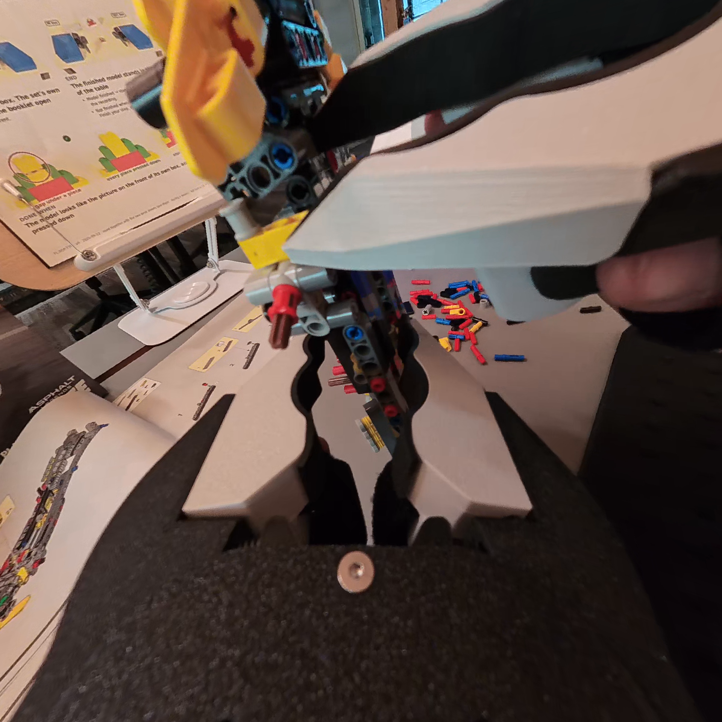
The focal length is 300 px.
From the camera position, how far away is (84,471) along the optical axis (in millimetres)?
245

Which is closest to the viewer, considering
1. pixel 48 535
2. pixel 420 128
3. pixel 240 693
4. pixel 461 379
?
pixel 240 693

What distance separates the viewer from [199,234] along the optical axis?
2.686 m

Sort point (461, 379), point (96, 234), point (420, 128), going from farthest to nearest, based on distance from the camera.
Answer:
point (96, 234)
point (420, 128)
point (461, 379)

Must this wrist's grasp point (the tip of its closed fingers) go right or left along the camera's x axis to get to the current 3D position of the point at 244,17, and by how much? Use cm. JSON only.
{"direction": "left", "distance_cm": 2.0}

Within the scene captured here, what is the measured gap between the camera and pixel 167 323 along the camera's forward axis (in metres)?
0.467

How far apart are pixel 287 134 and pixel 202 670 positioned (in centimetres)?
9.6

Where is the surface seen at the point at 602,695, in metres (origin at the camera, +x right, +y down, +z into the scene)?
(0.031, 0.042, 0.038)

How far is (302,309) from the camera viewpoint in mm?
85

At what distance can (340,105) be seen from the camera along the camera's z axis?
81mm

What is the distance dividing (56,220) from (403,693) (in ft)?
1.578

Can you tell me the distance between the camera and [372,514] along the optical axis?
0.667 feet

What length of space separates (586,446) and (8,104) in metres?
0.607

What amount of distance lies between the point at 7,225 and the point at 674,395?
594mm

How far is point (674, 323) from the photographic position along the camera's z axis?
6.9 cm

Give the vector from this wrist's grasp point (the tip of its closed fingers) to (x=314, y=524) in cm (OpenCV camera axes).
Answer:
(-3.1, 12.4, 5.0)

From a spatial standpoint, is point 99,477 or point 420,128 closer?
point 99,477

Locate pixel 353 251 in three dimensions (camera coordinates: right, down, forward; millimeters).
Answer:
(-1, -22, 62)

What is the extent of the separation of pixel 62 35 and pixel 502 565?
59.3cm

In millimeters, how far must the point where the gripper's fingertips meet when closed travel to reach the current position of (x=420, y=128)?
253

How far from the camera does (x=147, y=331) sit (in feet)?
1.518

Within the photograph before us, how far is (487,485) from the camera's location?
0.067 metres

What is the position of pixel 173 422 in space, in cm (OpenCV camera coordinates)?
(-18.8, 6.2, 30.4)

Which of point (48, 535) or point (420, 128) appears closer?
point (48, 535)

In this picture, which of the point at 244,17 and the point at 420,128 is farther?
the point at 420,128

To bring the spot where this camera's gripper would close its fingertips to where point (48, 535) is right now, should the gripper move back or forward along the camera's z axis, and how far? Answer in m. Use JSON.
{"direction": "forward", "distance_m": 0.078}

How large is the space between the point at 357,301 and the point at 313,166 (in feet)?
0.122
